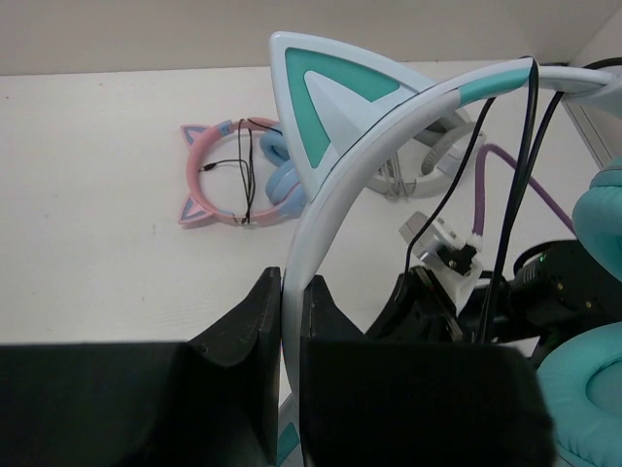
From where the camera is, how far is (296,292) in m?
0.12

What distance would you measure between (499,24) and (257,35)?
458 millimetres

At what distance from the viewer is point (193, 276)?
53.0 centimetres

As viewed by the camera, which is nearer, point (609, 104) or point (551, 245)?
point (609, 104)

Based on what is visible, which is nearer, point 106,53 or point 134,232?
point 134,232

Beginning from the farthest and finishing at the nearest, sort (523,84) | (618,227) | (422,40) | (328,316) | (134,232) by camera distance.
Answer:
(422,40), (134,232), (618,227), (523,84), (328,316)

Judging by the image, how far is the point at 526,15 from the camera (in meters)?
0.71

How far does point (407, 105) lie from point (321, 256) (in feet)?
0.18

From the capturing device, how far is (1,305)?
48.5 centimetres

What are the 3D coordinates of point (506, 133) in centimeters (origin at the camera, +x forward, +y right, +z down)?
(71.4, 36.9, -19.4)

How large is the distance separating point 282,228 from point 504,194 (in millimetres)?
389

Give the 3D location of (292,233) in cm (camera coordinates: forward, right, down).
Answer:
(57.6, -2.8, -0.6)

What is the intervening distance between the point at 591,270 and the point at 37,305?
60.4 centimetres

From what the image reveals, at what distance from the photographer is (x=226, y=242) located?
1.828ft

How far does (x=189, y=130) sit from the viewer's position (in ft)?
1.97

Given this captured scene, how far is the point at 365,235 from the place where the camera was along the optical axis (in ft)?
1.93

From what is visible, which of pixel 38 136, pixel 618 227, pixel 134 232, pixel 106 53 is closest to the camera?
pixel 618 227

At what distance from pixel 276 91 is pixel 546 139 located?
770mm

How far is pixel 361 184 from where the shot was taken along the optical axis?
0.401ft

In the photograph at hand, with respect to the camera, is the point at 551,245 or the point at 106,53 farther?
the point at 106,53

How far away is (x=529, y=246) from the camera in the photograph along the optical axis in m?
0.61

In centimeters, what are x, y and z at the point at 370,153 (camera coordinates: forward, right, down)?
(11.8, 1.8, -2.6)

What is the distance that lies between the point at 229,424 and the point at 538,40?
3.147 feet
